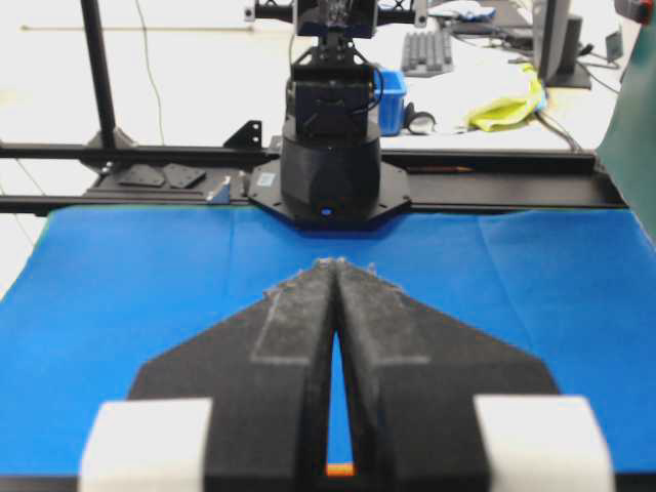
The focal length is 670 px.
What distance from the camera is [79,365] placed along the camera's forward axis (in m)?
0.51

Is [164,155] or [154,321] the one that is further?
[164,155]

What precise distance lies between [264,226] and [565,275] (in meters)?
0.29

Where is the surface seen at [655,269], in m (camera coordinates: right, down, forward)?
(0.303, 0.012, 0.608)

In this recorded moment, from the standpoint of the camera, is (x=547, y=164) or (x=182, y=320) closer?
(x=182, y=320)

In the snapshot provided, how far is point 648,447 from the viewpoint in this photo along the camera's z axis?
0.44 m

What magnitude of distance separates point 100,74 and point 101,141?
0.08 metres

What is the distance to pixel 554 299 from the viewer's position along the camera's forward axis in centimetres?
57.4

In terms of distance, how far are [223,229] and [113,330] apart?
16.2 cm

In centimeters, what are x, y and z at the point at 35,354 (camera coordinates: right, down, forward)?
(-22.6, 7.7, 52.0)

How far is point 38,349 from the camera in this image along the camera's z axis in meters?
0.53

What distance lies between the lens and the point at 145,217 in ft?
2.21

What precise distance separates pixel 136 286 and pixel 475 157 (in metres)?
0.41

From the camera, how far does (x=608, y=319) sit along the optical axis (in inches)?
21.74

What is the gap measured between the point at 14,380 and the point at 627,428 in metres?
0.44

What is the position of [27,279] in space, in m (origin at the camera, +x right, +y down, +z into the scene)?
(-0.266, 0.021, 0.596)

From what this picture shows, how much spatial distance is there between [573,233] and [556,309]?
127 mm

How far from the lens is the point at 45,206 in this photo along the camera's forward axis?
2.342ft

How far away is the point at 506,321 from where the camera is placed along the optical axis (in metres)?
0.54

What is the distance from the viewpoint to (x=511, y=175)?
76.3 cm
